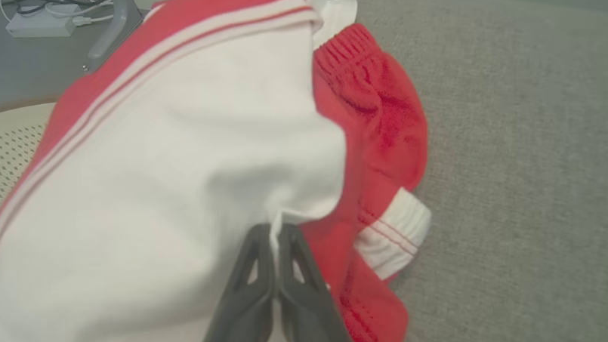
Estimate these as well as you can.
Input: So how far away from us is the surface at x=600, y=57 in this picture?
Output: ~21.2 cm
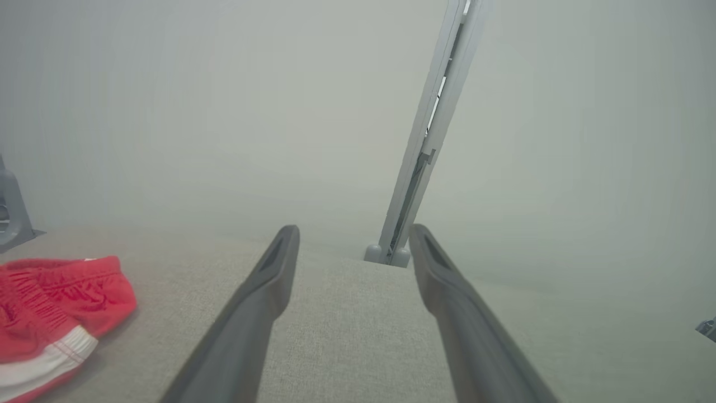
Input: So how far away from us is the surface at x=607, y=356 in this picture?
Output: ~32.3 cm
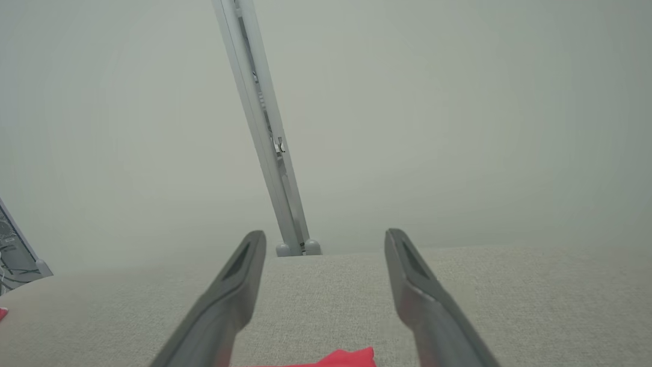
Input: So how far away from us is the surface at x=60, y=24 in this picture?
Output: ~67.4 cm
